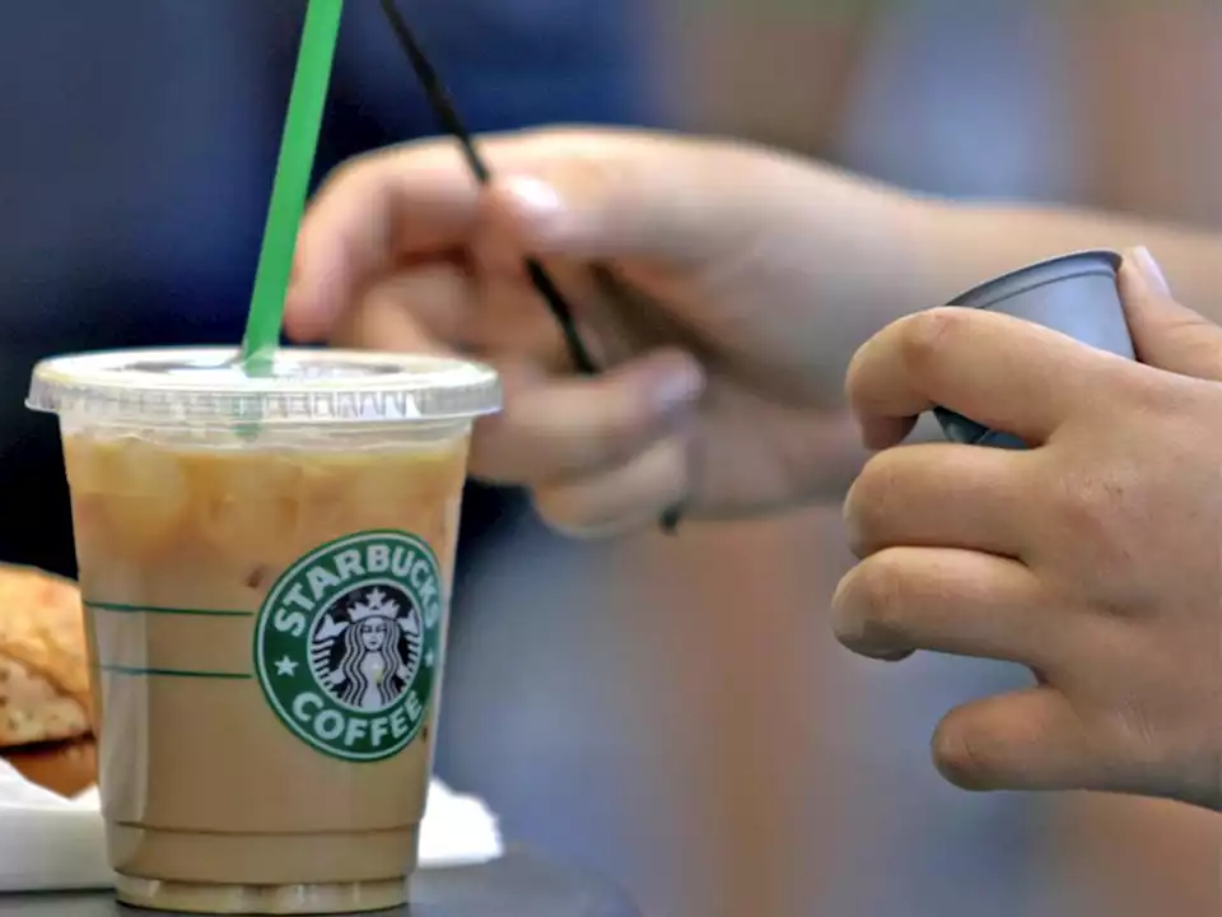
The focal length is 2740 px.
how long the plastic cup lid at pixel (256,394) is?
I'd say 9.5 cm.
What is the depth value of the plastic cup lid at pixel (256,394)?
I'd say 54.5 cm.
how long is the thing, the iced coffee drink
Probably 11.2 cm.
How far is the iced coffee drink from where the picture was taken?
54.7 cm from the camera.
